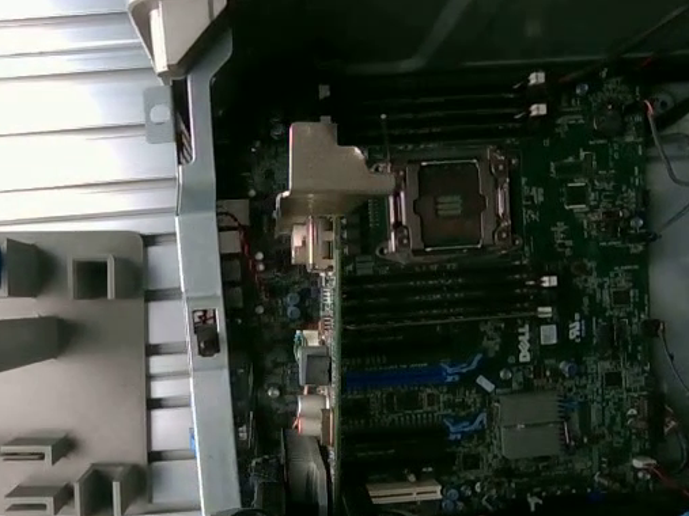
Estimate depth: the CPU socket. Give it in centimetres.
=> 36.8
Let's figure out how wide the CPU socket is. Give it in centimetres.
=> 8.4
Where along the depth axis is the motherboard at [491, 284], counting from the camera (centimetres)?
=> 37.3
